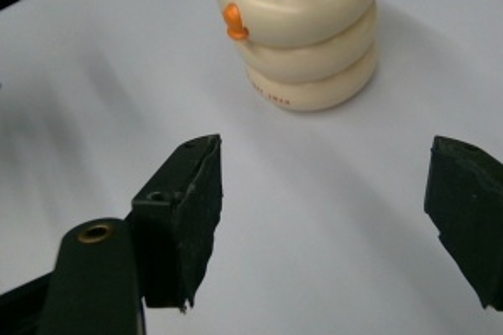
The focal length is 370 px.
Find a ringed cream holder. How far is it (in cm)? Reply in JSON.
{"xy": [303, 32], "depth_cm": 20.9}
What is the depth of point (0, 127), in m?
0.345
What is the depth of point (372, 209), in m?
0.228
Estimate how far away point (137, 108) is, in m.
0.321
